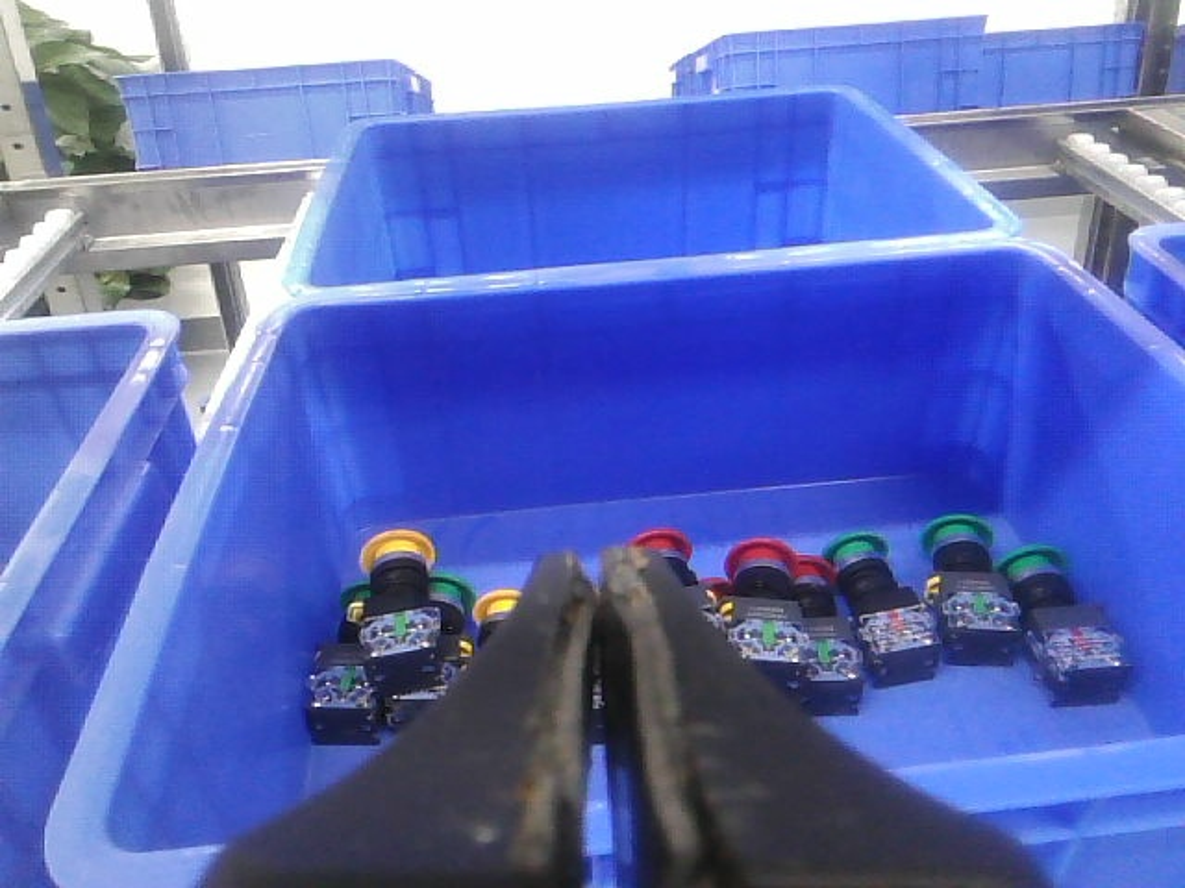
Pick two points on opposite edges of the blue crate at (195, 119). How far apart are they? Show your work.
Physical span ~ 51.0 cm
Edges: (131, 122), (432, 104)
Span in the image = sqrt((432 - 131)**2 + (122 - 104)**2) = 302 px
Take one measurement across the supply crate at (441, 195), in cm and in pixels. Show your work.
Physical span ~ 42.9 cm
Edges: (307, 213), (939, 154)
Span in the image = sqrt((939 - 307)**2 + (213 - 154)**2) = 635 px
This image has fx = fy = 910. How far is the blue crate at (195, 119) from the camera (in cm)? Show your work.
Distance = focal length * physical span / span in the image = 910 * 51.0 / 302 = 153.7 cm
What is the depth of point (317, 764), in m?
0.430
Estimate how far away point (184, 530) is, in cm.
33.7
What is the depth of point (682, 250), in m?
0.823
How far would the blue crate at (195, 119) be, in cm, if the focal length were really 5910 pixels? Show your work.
Distance = focal length * physical span / span in the image = 5910 * 51.0 / 302 = 998.0 cm
